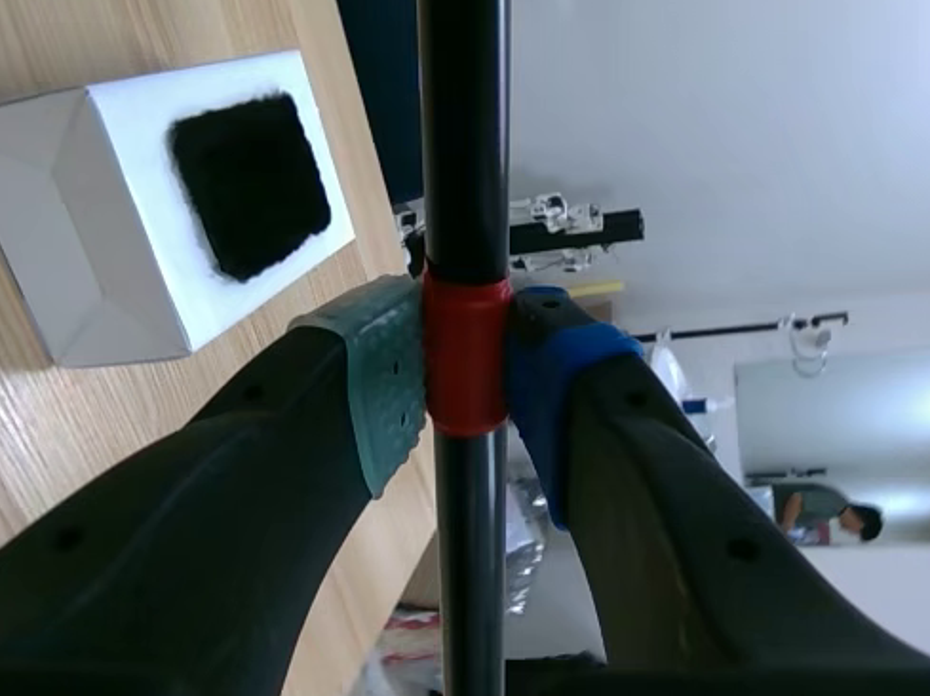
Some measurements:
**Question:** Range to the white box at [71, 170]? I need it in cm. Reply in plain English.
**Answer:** The camera sees the white box at [71, 170] at a depth of 29.2 cm.

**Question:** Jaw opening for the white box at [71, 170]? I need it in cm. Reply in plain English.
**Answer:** The white box at [71, 170] has a width of 11.3 cm.

